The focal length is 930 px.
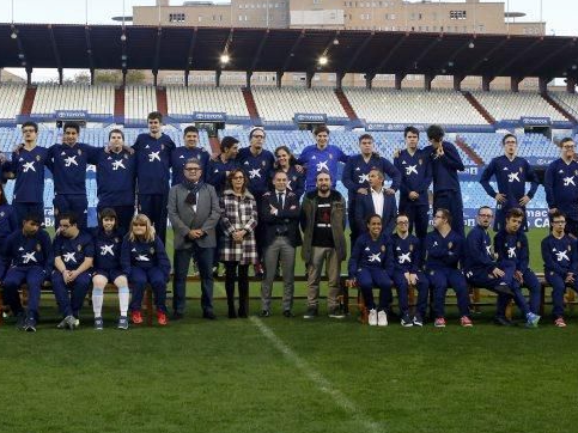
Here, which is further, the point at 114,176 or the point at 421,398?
the point at 114,176

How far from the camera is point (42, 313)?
10.9 m

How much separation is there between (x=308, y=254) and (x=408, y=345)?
7.57 feet

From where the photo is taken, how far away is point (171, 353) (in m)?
8.34

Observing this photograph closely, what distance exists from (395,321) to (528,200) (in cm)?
241

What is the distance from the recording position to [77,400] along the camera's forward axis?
252 inches

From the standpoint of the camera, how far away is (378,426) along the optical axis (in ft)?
19.2

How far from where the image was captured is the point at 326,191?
10781 mm

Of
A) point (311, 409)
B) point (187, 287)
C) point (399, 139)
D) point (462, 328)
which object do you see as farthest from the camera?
point (399, 139)

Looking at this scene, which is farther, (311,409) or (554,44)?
(554,44)

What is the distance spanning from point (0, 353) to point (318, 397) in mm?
3183

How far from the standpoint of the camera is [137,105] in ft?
150

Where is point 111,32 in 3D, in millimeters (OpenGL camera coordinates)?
(-7711, 8000, -39977)

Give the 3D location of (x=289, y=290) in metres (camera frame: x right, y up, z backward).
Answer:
(0.00, -0.86, -10.93)

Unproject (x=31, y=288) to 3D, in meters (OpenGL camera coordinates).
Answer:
(-2.71, -0.76, -9.71)

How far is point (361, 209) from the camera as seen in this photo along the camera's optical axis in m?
10.9

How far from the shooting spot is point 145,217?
9.92m

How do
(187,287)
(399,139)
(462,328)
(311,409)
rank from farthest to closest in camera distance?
(399,139) > (187,287) > (462,328) > (311,409)

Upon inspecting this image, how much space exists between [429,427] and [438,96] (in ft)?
145

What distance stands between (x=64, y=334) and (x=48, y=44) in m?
34.0

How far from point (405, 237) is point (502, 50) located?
118ft

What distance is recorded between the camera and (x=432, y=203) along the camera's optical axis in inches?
462

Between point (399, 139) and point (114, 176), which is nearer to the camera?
point (114, 176)
